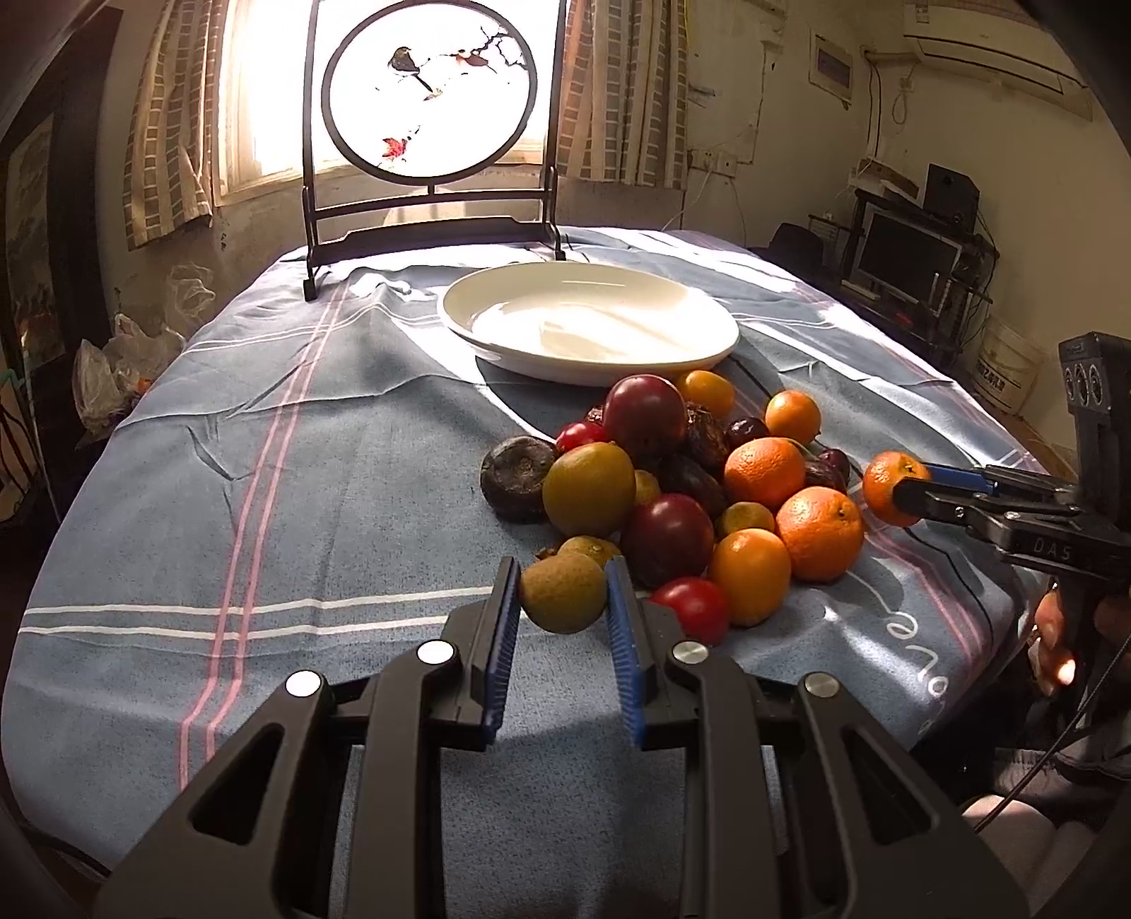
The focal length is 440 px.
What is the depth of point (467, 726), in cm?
6.1
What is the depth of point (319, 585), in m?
0.163
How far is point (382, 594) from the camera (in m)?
0.164
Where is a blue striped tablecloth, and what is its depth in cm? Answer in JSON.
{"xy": [283, 460], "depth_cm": 22.2}
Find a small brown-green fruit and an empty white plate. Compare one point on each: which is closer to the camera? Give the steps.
Small brown-green fruit: pixel (564, 592), depth ≈ 10.9 cm
Empty white plate: pixel (587, 331), depth ≈ 36.9 cm
Comparison: 10.9 < 36.9
Closer: small brown-green fruit
